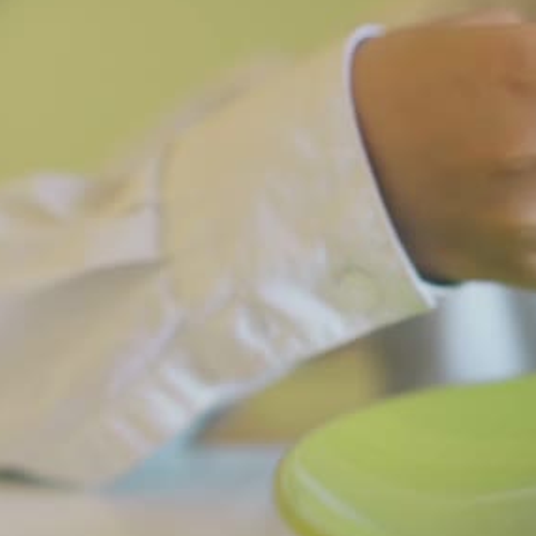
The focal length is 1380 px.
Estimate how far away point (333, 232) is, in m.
0.402
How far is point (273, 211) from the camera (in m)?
0.413
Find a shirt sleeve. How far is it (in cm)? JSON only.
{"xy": [153, 286], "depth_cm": 42.7}
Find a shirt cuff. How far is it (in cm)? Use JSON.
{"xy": [394, 237], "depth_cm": 39.5}
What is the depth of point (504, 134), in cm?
36.7
